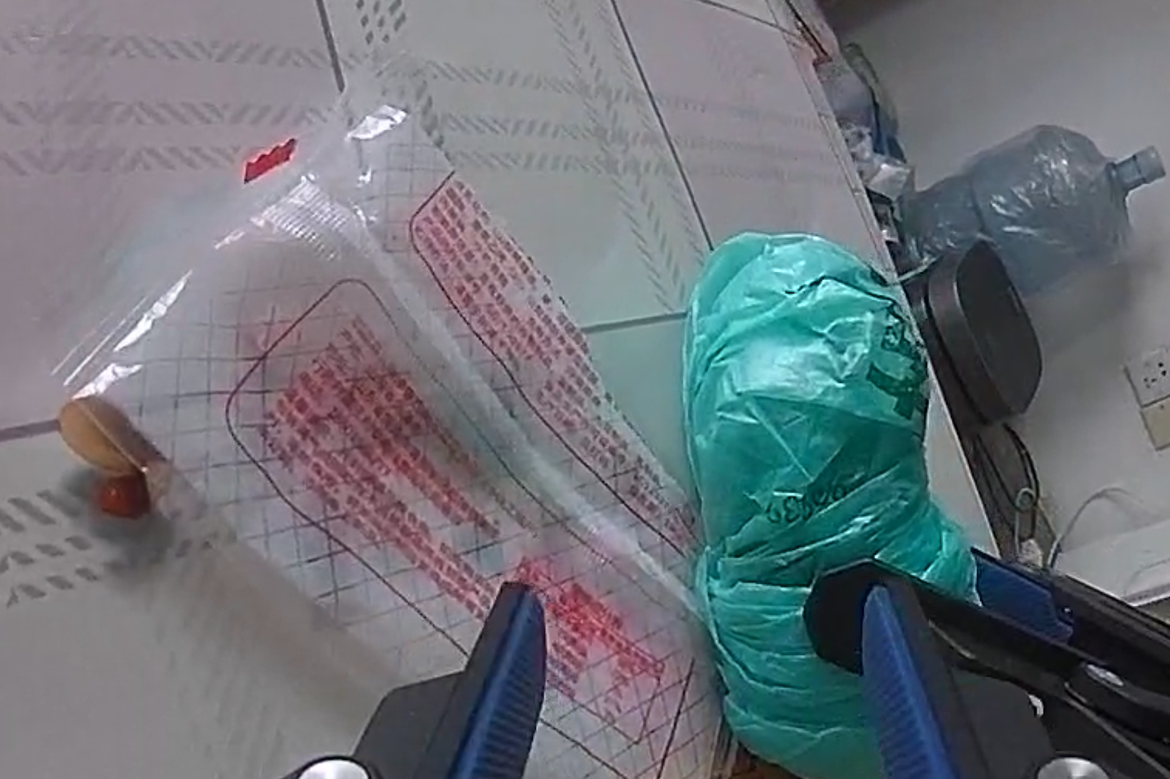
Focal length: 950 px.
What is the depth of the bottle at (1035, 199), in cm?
158.5
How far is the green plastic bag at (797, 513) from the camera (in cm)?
17.5
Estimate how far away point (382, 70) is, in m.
0.17
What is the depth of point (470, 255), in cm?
17.4
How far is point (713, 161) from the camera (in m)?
0.26
